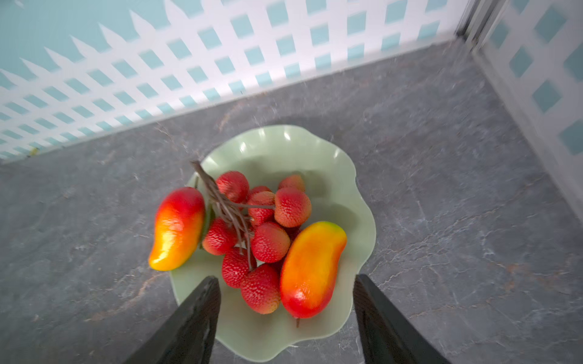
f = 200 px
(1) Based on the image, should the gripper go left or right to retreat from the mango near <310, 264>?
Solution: left
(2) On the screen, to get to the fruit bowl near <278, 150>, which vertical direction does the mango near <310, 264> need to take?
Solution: up
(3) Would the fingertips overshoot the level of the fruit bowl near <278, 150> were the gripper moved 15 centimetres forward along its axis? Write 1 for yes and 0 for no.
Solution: 0
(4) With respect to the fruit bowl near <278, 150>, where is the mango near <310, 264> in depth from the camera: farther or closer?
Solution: closer
